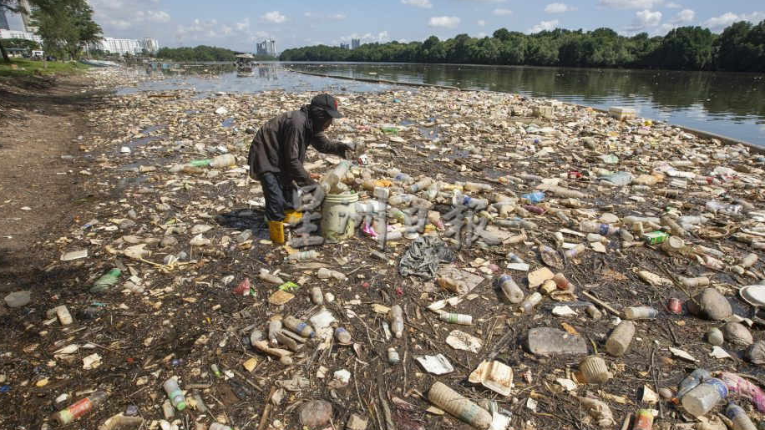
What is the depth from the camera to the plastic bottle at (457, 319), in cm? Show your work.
Edges: (438, 316), (472, 320)
Physical size across the view ≈ 28.2 cm
Size in the image = √((472 - 438)² + (320 - 316)²) = 34 px
Focal length ≈ 380 px
Distance from the camera = focal length × physical size / size in the image = 380 × 28.2 / 34 = 315.2 cm
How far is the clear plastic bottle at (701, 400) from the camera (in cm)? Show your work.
Edges: (686, 411), (723, 382)
Physical size across the view ≈ 29.5 cm
Size in the image = √((723 - 686)² + (411 - 382)²) = 47 px
Distance from the camera = focal length × physical size / size in the image = 380 × 29.5 / 47 = 238.5 cm
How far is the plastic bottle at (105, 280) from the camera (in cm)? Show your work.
Edges: (91, 292), (121, 271)
Physical size across the view ≈ 33.1 cm
Size in the image = √((121 - 91)² + (292 - 271)²) = 37 px
Distance from the camera = focal length × physical size / size in the image = 380 × 33.1 / 37 = 339.9 cm
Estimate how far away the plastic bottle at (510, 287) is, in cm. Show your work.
Edges: (498, 277), (521, 303)
Physical size across the view ≈ 30.8 cm
Size in the image = √((521 - 498)² + (303 - 277)²) = 35 px
Distance from the camera = focal length × physical size / size in the image = 380 × 30.8 / 35 = 334.4 cm
